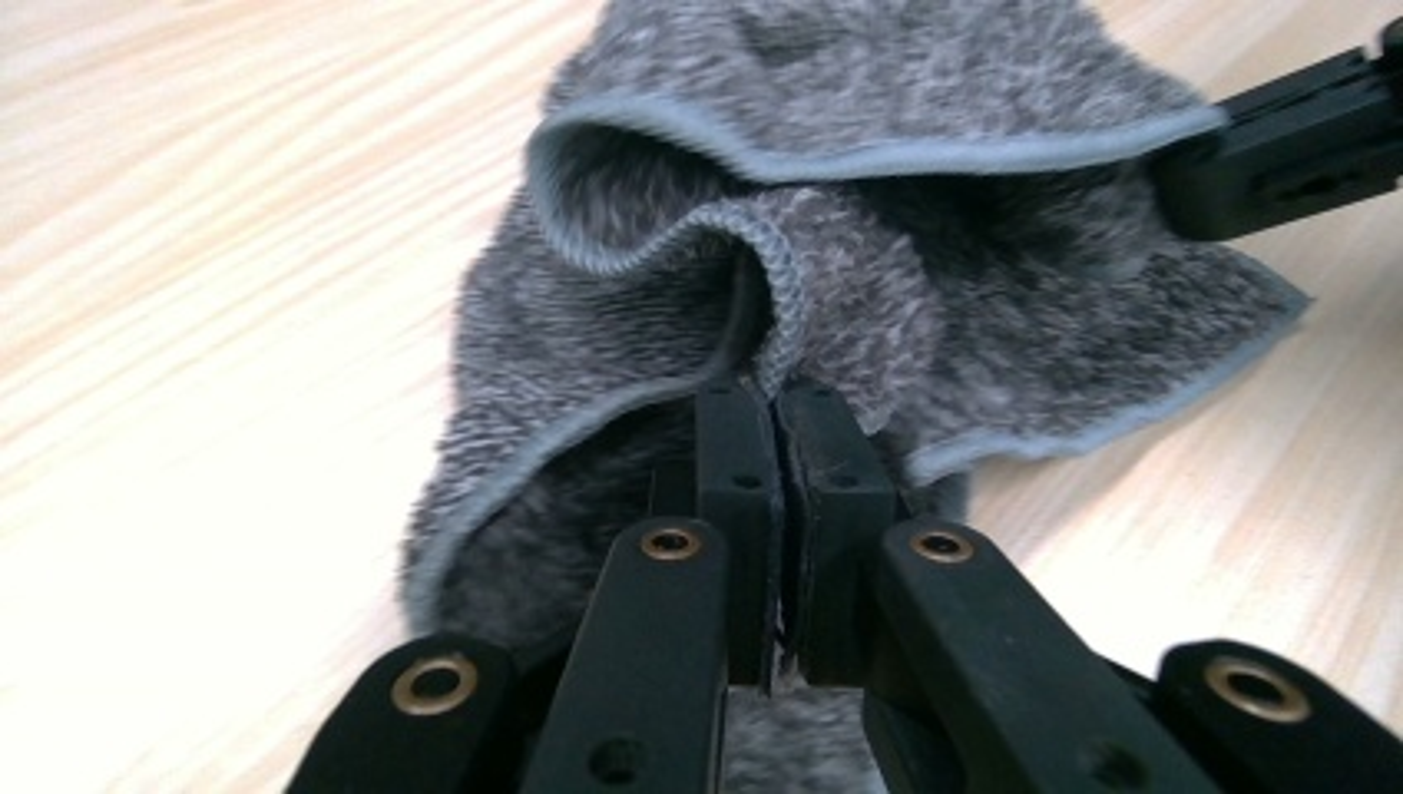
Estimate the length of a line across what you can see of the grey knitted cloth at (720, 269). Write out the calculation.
Physical size ≈ 16.2 cm
Opposite edges: (458, 361), (1202, 103)
Apparent size = sqrt((1202 - 458)^2 + (361 - 103)^2) = 787 px
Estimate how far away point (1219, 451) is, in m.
0.172
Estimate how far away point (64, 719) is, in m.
0.129
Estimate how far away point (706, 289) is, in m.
0.152
